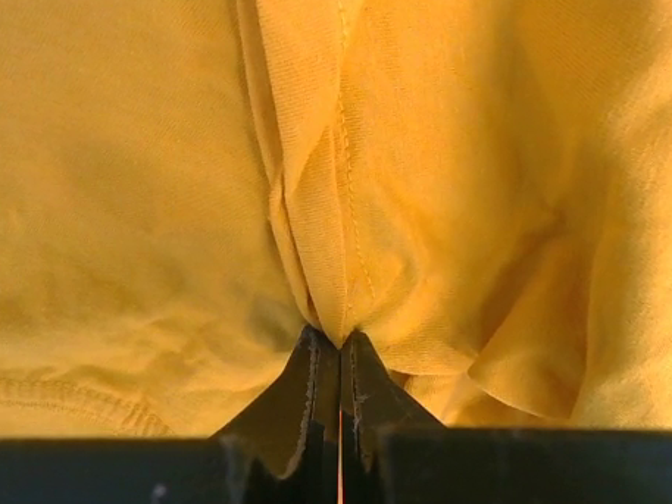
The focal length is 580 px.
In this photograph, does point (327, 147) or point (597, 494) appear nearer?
point (597, 494)

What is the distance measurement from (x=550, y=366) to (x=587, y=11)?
0.272ft

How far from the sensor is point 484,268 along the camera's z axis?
148mm

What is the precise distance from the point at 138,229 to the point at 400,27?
0.076 meters

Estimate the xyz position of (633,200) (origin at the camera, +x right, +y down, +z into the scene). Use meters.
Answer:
(0.057, -0.010, 0.109)

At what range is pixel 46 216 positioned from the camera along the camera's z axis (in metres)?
0.138

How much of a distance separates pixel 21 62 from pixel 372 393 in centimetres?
9.7

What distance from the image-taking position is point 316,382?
0.335ft

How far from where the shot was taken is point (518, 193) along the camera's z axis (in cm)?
13.6

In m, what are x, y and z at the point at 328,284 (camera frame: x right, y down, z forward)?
(-0.002, 0.008, 0.143)

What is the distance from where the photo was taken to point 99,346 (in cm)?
15.7

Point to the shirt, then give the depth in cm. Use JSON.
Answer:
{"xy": [540, 134], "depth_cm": 12.4}

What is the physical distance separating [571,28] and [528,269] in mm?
57

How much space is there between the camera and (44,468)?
33mm

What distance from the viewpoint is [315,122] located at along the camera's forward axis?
12.4 cm

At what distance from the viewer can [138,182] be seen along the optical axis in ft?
0.439

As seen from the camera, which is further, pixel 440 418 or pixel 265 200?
pixel 440 418

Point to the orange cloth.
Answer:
(340, 331)

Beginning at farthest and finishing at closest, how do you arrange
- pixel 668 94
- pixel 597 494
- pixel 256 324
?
pixel 256 324, pixel 668 94, pixel 597 494
